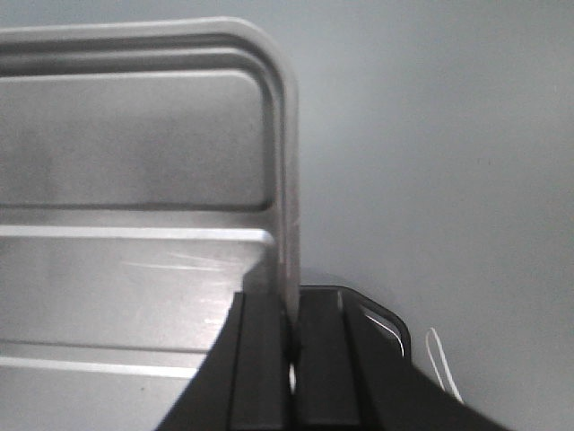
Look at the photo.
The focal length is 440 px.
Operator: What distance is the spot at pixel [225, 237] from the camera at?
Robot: ~14.3 cm.
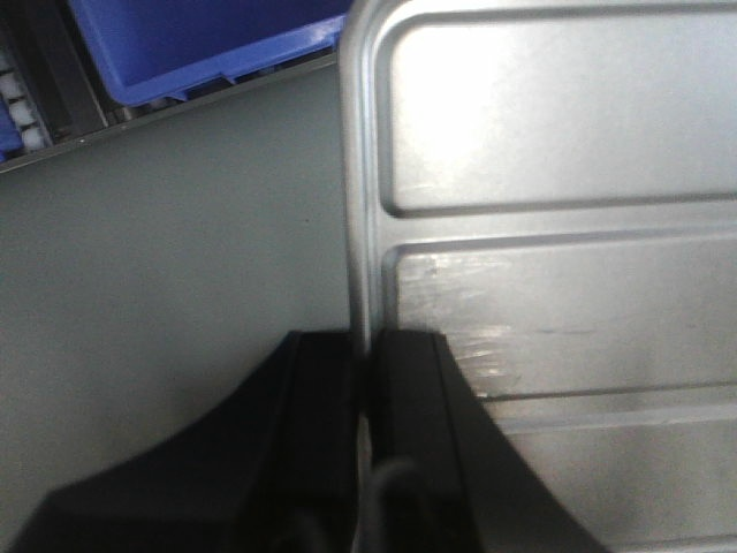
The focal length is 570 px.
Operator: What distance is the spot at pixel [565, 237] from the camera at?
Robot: ~11.9 cm.
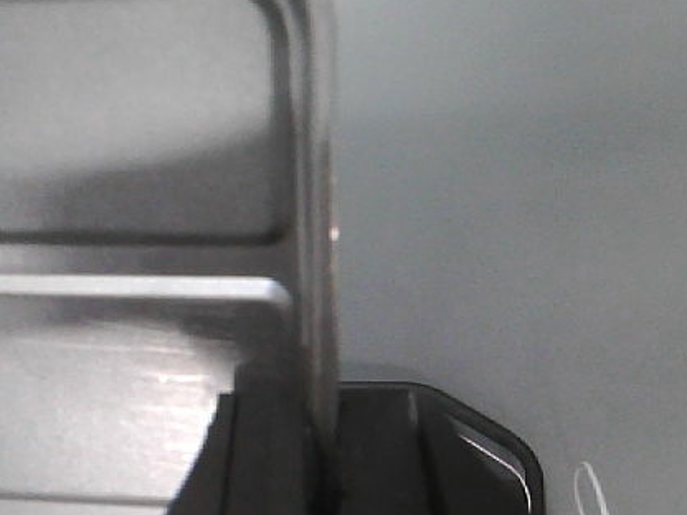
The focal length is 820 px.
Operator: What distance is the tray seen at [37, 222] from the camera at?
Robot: ~14.9 cm.
